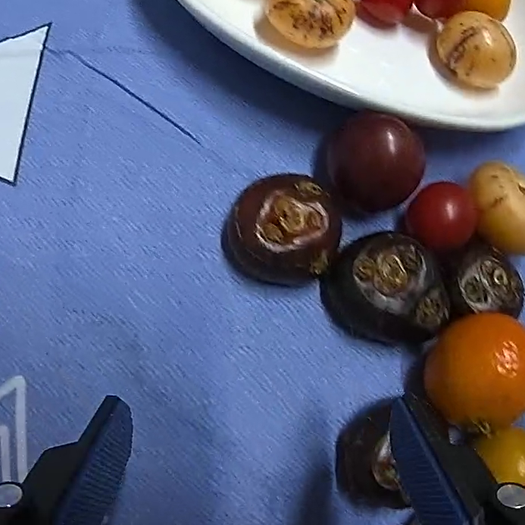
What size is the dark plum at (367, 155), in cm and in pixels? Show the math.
Actual size ≈ 3.7 cm
Edges: (340, 126), (406, 199)
Size in pixels = √((406 − 340)² + (199 − 126)²) = 98 px
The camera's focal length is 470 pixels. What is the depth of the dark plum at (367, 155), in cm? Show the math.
Depth = focal length × actual size ÷ size in pixels = 470 × 3.7 ÷ 98 = 17.7 cm
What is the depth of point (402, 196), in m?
0.17
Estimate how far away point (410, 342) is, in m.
0.17
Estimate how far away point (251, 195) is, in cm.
16.4
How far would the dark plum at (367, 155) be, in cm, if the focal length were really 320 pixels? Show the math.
Depth = focal length × actual size ÷ size in pixels = 320 × 3.7 ÷ 98 = 12.1 cm
